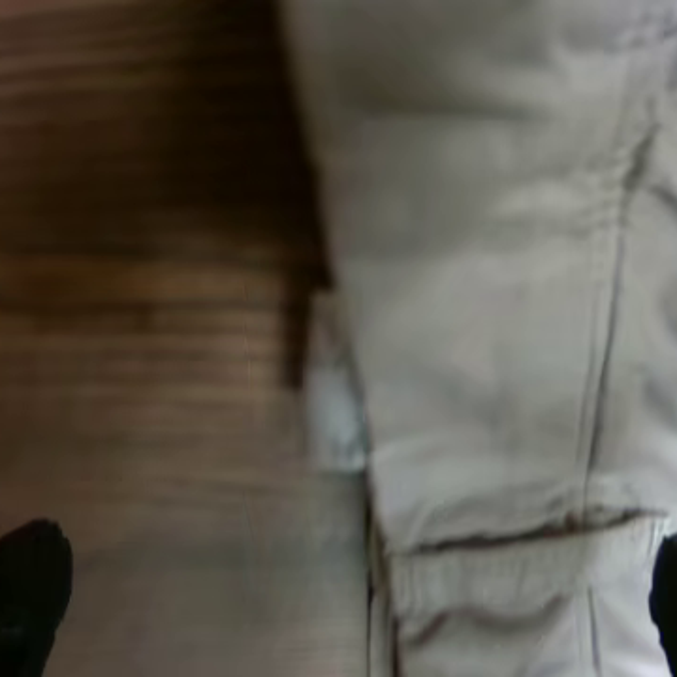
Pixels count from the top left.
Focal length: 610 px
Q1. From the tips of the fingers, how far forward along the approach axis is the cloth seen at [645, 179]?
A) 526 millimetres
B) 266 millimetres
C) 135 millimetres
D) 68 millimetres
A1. D)

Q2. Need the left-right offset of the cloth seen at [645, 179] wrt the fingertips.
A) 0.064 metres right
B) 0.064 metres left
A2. A)

